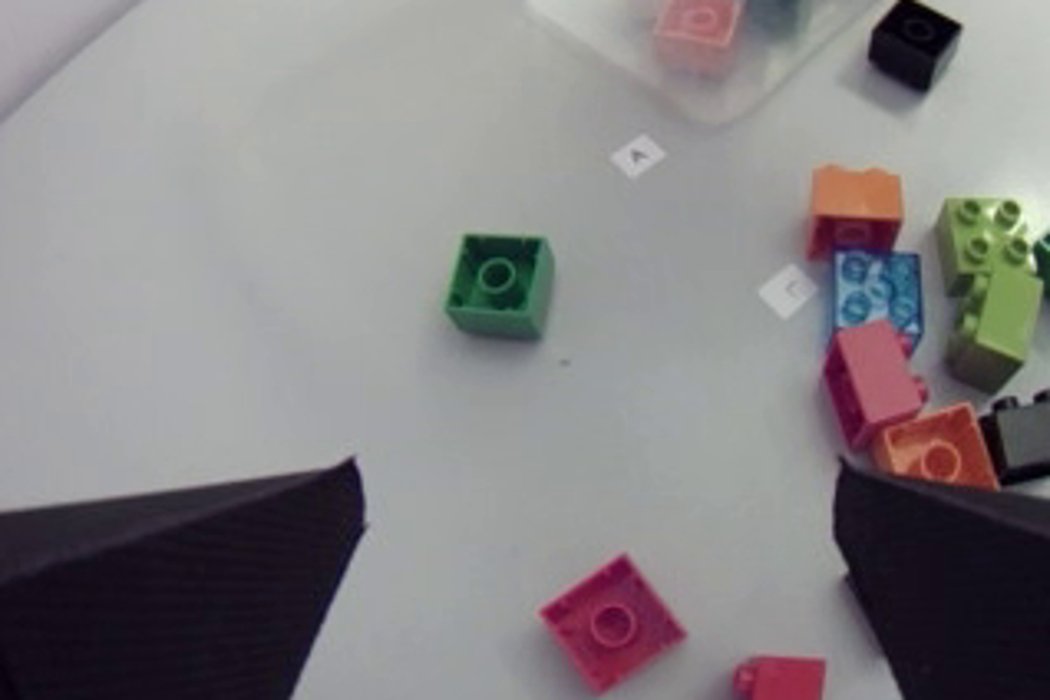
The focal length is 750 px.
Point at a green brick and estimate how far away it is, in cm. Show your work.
Location: (500, 295)
Edges: (494, 336), (505, 234)
Size in the image = √((505 - 494)² + (336 - 234)²) = 103 px
Real size ≈ 3.7 cm
Distance = focal length × real size / size in the image = 750 × 3.7 / 103 = 26.9 cm
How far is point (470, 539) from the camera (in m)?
0.241
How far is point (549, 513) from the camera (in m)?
0.241
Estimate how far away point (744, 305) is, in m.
0.265
